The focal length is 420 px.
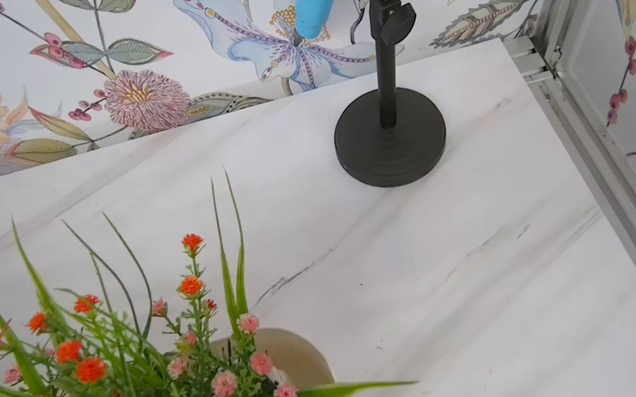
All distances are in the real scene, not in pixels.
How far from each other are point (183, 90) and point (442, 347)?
36.7 cm

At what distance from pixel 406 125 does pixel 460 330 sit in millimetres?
193

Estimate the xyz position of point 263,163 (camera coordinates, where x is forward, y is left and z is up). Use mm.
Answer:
(451, 56, 32)

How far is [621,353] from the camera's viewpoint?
28.9cm

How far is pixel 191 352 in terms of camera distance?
201 mm

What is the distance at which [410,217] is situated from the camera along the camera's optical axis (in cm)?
38.5

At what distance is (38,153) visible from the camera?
1.705 ft

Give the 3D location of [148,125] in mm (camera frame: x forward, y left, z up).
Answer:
(515, 195, 76)

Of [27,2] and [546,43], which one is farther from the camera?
[546,43]

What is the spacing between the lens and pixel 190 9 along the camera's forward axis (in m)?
0.423

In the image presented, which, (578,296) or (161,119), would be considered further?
(161,119)

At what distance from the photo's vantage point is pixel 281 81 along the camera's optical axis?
50.0cm

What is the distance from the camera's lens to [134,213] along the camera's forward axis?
44.8 centimetres

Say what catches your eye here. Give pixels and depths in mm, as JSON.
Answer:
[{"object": "black stand", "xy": [390, 141], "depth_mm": 414}]

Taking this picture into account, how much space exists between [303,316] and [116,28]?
30.4 cm

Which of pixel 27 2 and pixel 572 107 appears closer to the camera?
pixel 27 2

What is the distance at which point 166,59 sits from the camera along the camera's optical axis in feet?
1.497

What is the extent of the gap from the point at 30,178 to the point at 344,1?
0.387 meters
